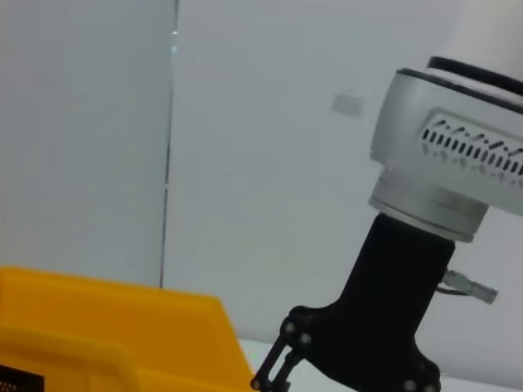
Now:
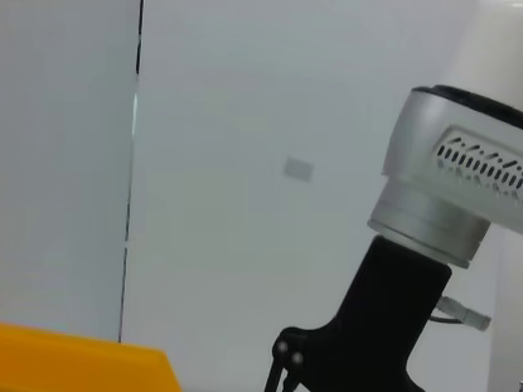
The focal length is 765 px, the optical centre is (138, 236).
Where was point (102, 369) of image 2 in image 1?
[154, 317]
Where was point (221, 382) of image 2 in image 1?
[266, 325]
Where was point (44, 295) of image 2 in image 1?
[87, 241]
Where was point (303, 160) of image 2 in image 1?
[352, 95]
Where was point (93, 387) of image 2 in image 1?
[145, 334]
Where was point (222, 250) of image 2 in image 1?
[266, 191]
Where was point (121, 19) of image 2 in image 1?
out of view
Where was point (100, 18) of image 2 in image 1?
out of view
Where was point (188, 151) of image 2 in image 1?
[230, 89]
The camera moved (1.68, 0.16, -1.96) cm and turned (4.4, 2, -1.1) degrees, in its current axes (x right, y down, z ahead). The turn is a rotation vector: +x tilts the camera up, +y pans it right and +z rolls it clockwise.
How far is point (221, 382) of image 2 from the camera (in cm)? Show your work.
Same point in image 1: (266, 325)
Lens distortion: small
Without the rotation = (266, 325) rotated by (-4.4, -2, 1.1) degrees = (238, 387)
Disparity in x = 238 - 221 = 17 px
Pixels from centre = 238 - 138 = 100 px
Depth = (focal length × move right - pixels from centre × move ahead) / disparity = (765 × 1.68 - 100 × (-1.96)) / 17 = (1285.2 - (-196)) / 17 = 1481.2 / 17 = 87.1 cm
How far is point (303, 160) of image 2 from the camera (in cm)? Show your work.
Same point in image 1: (352, 95)
Lens distortion: small
Without the rotation = (352, 95) rotated by (-4.4, -2, 1.1) degrees = (323, 160)
Disparity in x = 323 - 303 = 20 px
Pixels from centre = 323 - 138 = 185 px
Depth = (focal length × move right - pixels from centre × move ahead) / disparity = (765 × 1.68 - 185 × (-1.96)) / 20 = (1285.2 - (-362.6)) / 20 = 1647.8 / 20 = 82.4 cm
